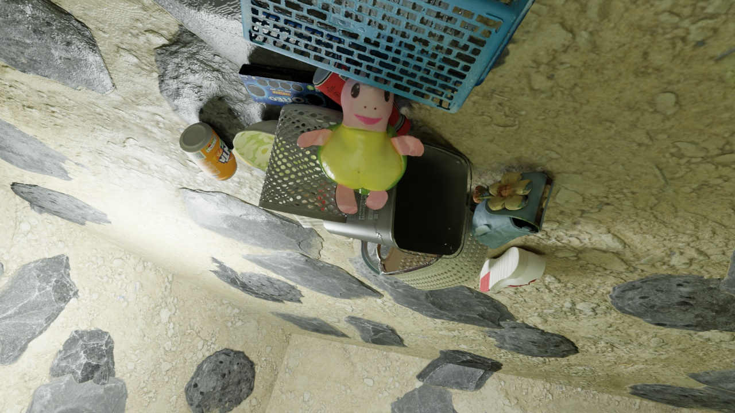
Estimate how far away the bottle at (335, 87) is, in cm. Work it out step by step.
Edges: (313, 76), (410, 126)
Actual size ≈ 17.6 cm
Apparent size = √((410 - 313)² + (126 - 76)²) = 109 px
Focal length ≈ 530 px
Distance = focal length × actual size / apparent size = 530 × 17.6 / 109 = 85.6 cm
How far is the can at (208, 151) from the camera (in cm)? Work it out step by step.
Edges: (187, 127), (230, 177)
Actual size ≈ 15.0 cm
Apparent size = √((230 - 187)² + (177 - 127)²) = 66 px
Distance = focal length × actual size / apparent size = 530 × 15.0 / 66 = 120.5 cm
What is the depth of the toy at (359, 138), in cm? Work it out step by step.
Edges: (353, 79), (347, 214)
Actual size ≈ 20.8 cm
Apparent size = √((353 - 347)² + (214 - 79)²) = 135 px
Distance = focal length × actual size / apparent size = 530 × 20.8 / 135 = 81.7 cm
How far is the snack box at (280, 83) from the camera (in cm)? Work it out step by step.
Edges: (245, 87), (330, 98)
Actual size ≈ 14.9 cm
Apparent size = √((330 - 245)² + (98 - 87)²) = 86 px
Distance = focal length × actual size / apparent size = 530 × 14.9 / 86 = 91.8 cm
